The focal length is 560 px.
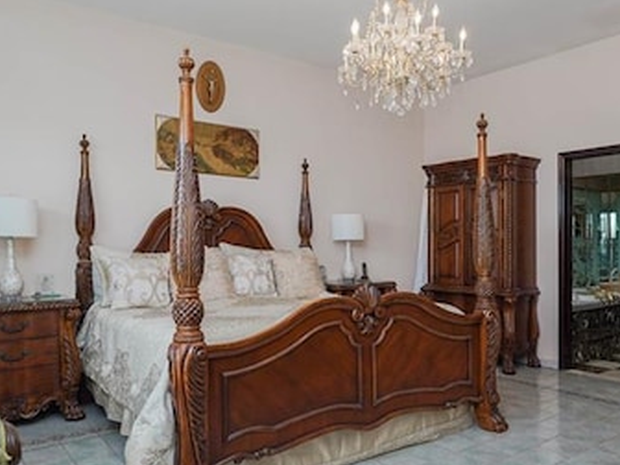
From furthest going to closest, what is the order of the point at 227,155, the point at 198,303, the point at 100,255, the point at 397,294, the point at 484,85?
1. the point at 484,85
2. the point at 227,155
3. the point at 100,255
4. the point at 397,294
5. the point at 198,303

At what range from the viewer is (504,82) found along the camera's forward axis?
564cm

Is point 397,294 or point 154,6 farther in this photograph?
point 154,6

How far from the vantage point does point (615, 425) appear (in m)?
3.55

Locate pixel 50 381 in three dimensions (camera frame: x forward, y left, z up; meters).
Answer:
(3.75, 1.68, -0.97)

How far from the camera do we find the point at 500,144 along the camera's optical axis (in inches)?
225

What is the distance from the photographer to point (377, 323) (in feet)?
10.2

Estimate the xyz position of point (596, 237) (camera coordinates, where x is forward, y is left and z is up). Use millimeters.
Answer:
(6902, -3625, -57)

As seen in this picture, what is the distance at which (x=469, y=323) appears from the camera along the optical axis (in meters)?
3.54

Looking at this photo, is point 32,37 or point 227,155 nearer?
point 32,37

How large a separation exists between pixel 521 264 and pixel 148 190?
342cm

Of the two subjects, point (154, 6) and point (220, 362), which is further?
point (154, 6)

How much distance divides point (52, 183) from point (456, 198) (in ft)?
11.8

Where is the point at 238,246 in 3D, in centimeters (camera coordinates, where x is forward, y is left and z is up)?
(485, 60, -12)

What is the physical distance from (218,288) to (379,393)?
1592 mm

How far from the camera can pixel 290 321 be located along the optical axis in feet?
9.05

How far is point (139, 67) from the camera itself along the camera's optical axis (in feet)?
14.9

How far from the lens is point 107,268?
3.95 meters

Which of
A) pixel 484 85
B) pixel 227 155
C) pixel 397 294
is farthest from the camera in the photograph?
pixel 484 85

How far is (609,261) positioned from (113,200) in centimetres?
608

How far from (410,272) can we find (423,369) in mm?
3056

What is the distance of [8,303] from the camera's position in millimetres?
3589

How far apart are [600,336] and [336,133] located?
139 inches
